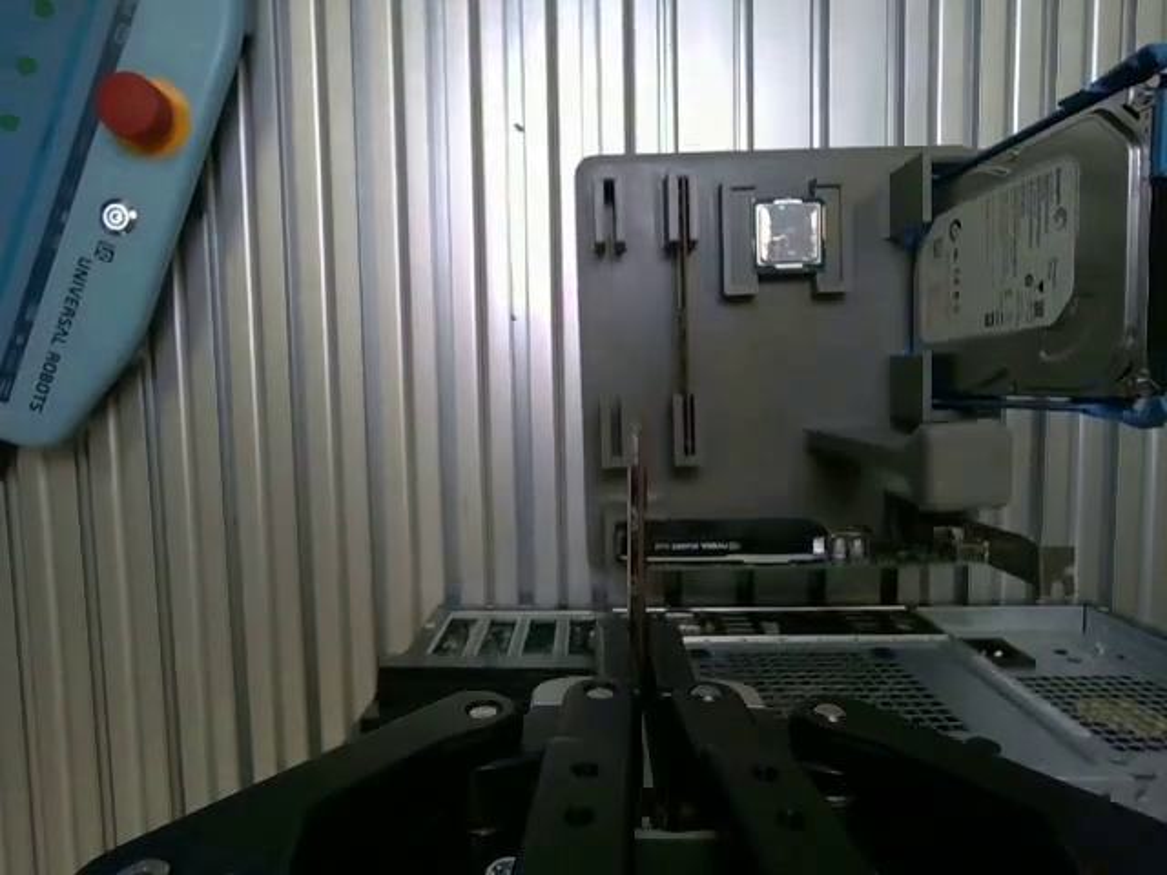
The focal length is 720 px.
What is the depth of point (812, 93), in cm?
36.7
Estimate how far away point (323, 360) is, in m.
0.379
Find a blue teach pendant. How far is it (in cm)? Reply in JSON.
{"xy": [90, 183], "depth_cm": 33.8}
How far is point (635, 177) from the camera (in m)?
0.361
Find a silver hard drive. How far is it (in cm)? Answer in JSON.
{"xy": [1022, 247], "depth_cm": 27.6}
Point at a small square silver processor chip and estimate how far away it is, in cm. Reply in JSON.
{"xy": [788, 232], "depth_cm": 35.3}
